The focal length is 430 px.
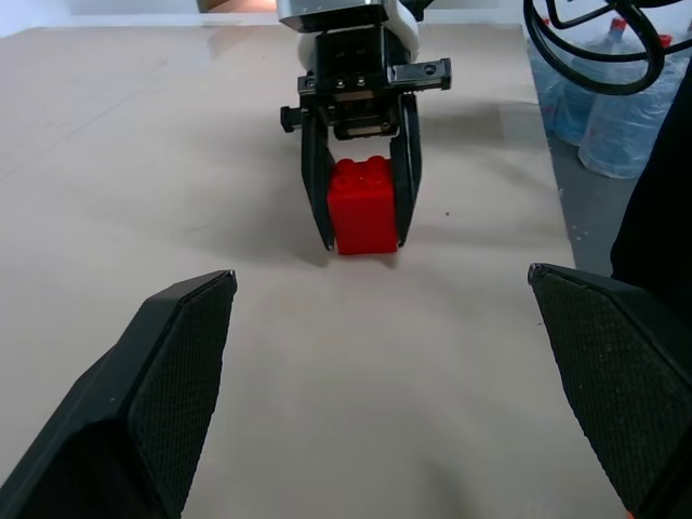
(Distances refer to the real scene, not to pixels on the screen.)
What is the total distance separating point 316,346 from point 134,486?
12.5 centimetres

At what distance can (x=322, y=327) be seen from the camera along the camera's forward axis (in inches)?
7.59

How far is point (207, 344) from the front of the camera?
82 millimetres

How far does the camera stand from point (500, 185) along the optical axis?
0.895 ft

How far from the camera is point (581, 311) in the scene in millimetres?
80

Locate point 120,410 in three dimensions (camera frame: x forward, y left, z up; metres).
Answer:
(0.055, 0.029, -0.020)

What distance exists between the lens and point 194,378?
75mm

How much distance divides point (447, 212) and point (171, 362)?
21.0 cm

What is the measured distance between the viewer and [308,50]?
213mm

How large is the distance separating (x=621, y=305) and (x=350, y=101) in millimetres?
170

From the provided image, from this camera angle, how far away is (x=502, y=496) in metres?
0.131

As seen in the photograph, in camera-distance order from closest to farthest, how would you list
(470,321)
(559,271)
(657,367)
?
(657,367) → (559,271) → (470,321)

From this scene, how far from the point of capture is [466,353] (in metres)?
0.175

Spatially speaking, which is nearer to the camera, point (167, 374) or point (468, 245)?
point (167, 374)

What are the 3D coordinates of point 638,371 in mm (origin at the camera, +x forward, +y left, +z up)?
(64, -45, -17)

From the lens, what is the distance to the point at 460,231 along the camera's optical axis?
0.778 feet

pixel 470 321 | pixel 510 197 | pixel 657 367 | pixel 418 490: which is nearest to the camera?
pixel 657 367

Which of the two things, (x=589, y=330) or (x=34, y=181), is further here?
(x=34, y=181)

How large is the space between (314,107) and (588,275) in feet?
0.535

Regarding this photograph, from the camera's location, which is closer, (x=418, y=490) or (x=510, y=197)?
(x=418, y=490)

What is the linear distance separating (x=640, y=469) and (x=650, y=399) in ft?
0.039

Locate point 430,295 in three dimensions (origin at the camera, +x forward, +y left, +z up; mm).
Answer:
(201, -40, -17)

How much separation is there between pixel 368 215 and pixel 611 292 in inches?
5.47
